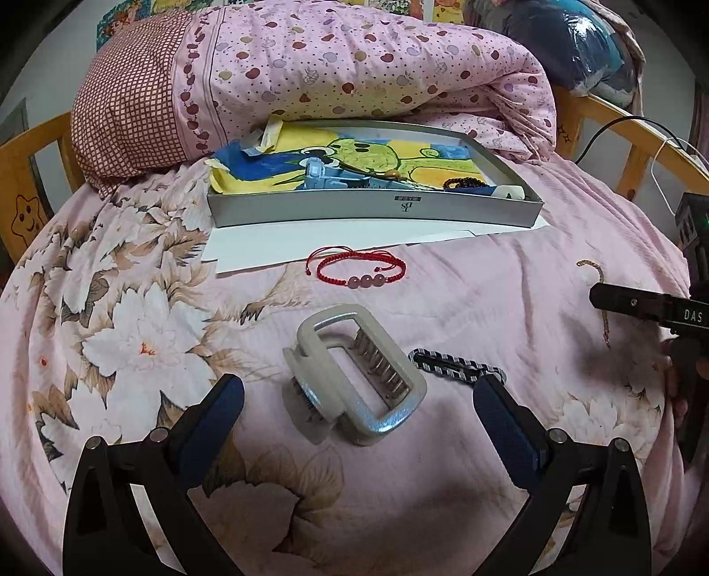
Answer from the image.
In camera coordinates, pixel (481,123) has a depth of 38.7 cm.
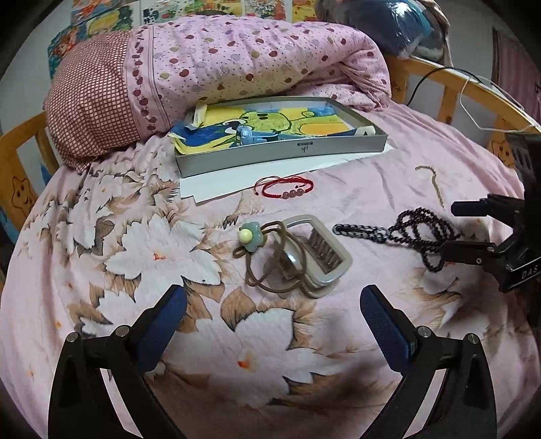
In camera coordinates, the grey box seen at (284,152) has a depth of 28.0 cm.
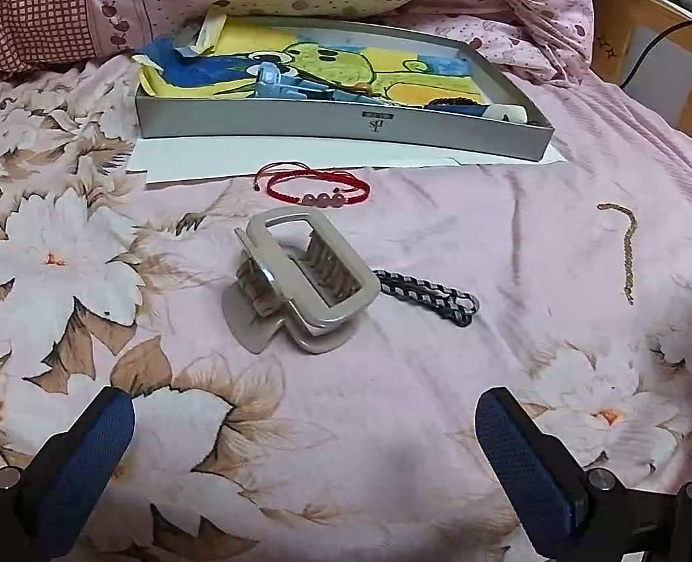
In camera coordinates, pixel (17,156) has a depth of 23.1 cm.
